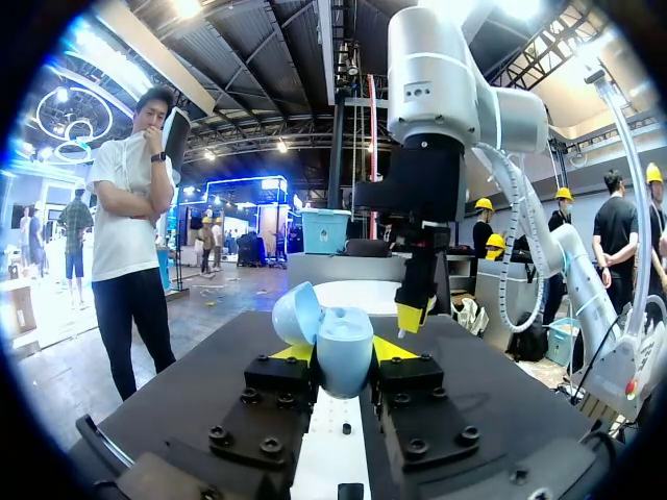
The surface at x=281, y=92 nearer to the lens than the surface at x=275, y=245? Yes or no?
yes

The surface at x=187, y=125 nearer to the lens than the surface at x=283, y=164? Yes or no?
yes

How far does the surface at x=316, y=197 lie from the point of view of this shot?
623 centimetres

Tell me the distance between the camera and the surface at x=293, y=199.
623 centimetres

Guess how far the surface at x=279, y=142 is from the lens.
574 centimetres

